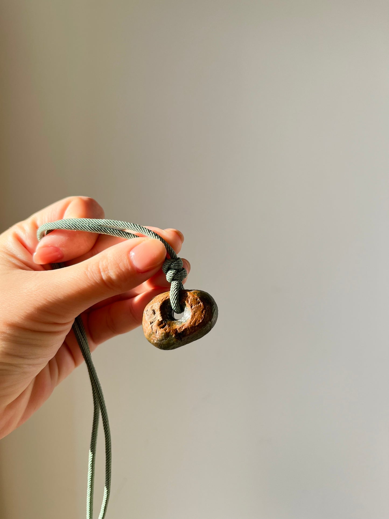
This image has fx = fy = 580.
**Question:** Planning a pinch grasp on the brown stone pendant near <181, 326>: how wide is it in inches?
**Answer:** about 1.4 inches

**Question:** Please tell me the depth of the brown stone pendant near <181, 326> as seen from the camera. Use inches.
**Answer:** about 10.3 inches

